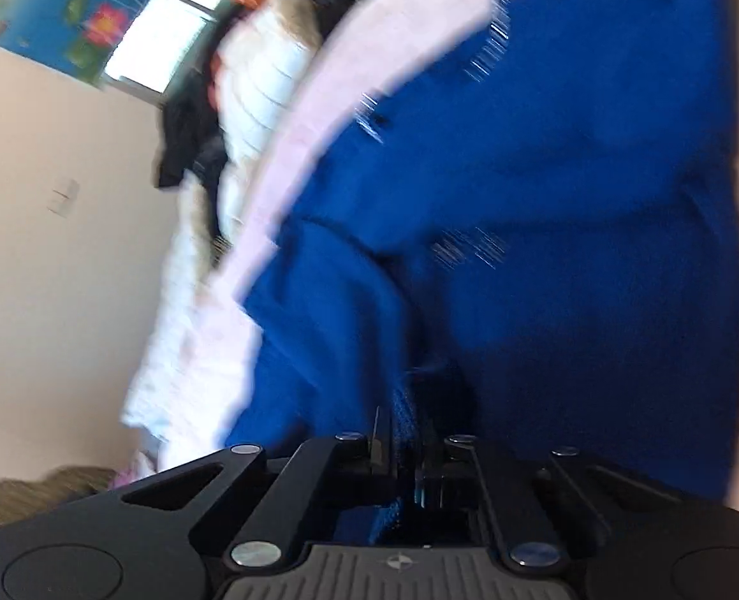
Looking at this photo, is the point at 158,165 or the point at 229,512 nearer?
the point at 229,512

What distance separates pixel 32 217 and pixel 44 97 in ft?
1.84

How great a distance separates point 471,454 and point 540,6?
25.2 cm

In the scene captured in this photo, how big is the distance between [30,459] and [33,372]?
467 mm

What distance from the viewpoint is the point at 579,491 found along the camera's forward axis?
69 millimetres

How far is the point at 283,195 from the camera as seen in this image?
587 mm

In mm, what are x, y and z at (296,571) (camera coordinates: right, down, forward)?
(-10, 35, 54)

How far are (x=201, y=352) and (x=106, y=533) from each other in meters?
0.68

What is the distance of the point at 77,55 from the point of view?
1.71 metres

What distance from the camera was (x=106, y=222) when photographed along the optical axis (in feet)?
6.31

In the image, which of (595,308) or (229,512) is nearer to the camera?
(229,512)

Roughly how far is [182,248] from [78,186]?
113.7 cm

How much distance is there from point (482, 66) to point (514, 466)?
0.25 m

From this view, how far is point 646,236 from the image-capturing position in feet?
0.44

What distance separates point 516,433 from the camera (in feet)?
0.50

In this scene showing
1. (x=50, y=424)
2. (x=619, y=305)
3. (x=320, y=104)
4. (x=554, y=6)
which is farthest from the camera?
(x=50, y=424)

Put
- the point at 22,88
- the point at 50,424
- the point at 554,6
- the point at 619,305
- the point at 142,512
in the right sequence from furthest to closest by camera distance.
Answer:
the point at 50,424
the point at 22,88
the point at 554,6
the point at 619,305
the point at 142,512

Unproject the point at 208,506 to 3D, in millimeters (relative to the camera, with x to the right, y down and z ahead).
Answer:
(-26, 33, 68)

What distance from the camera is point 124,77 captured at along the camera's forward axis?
1.86m

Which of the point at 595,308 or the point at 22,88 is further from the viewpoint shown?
the point at 22,88

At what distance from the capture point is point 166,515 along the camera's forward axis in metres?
0.06

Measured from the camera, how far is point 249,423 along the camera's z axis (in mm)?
386

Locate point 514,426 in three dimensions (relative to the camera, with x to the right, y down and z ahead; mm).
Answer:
(50, 44, 155)
